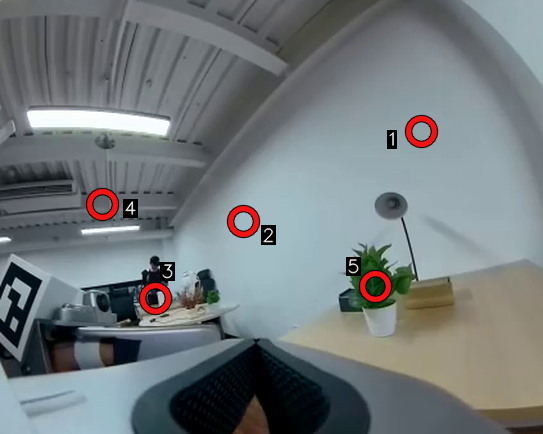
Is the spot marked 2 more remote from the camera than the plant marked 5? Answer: yes
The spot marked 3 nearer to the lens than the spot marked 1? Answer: no
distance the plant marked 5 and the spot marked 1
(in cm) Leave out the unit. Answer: 101
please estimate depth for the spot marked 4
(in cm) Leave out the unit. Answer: 285
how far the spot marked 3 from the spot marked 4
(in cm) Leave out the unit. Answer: 201
